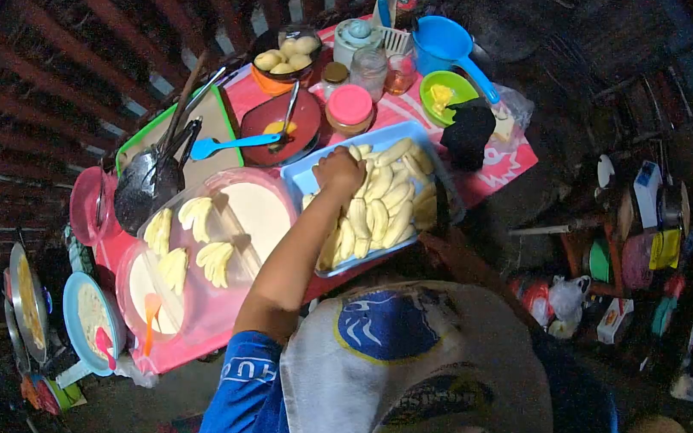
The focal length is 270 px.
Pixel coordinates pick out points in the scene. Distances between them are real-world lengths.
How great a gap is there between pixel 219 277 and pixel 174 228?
0.506ft

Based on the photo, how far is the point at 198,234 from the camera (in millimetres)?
447

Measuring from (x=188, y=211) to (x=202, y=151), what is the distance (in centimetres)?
18.1

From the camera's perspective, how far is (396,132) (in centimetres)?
55.8

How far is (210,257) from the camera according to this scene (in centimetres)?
43.5

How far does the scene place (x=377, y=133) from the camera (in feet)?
1.80

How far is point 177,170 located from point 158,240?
20.5cm

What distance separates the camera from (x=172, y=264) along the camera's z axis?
435 millimetres

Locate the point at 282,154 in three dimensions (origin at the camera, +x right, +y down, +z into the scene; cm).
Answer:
(-14.0, -13.8, 56.0)

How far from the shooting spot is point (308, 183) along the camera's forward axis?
551 millimetres

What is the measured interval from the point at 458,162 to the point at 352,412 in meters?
0.53

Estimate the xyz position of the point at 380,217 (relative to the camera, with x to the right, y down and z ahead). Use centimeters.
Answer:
(6.4, 0.2, 49.1)

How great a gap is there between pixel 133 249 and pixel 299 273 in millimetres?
480

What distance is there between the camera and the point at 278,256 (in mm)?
326

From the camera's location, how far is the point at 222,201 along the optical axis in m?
0.52

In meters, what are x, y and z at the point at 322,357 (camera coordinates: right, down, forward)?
(-0.020, 0.120, 0.202)

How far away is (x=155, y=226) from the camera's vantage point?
17.41 inches
